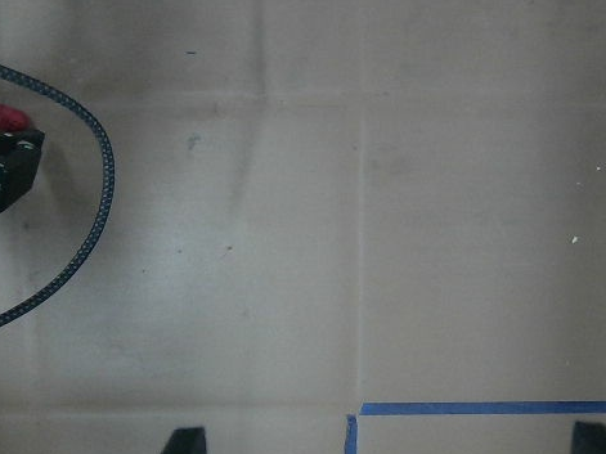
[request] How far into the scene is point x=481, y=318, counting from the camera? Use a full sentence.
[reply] The camera's distance to point x=481, y=318 comes out to 17.5 in.
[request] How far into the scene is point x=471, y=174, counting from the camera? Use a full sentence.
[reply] The camera's distance to point x=471, y=174 comes out to 16.7 in.
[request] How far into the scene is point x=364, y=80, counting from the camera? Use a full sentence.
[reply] The camera's distance to point x=364, y=80 comes out to 16.4 in.
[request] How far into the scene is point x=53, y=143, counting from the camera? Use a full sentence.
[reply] The camera's distance to point x=53, y=143 comes out to 17.2 in.
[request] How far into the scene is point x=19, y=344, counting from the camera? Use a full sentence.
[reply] The camera's distance to point x=19, y=344 comes out to 18.2 in.
